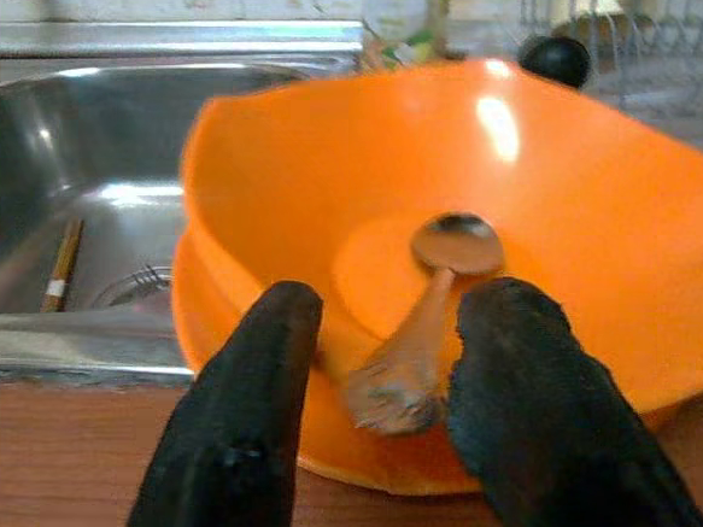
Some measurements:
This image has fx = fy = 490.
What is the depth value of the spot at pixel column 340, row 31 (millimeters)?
524 millimeters.
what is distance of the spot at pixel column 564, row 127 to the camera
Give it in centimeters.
22.4 centimeters.
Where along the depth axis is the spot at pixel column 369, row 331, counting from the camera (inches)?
7.3 inches.
